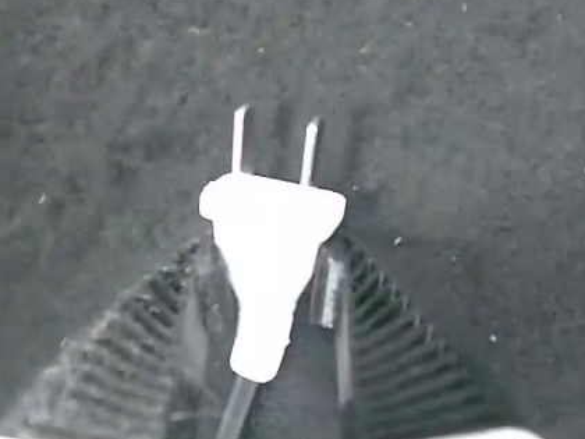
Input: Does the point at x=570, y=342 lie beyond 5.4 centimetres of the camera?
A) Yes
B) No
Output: A
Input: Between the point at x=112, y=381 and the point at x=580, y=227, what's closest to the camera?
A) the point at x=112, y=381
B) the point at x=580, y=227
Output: A
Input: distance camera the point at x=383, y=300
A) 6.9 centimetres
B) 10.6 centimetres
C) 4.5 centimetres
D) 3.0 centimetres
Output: B
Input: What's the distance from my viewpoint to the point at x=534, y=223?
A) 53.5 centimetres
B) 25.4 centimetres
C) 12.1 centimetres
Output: C
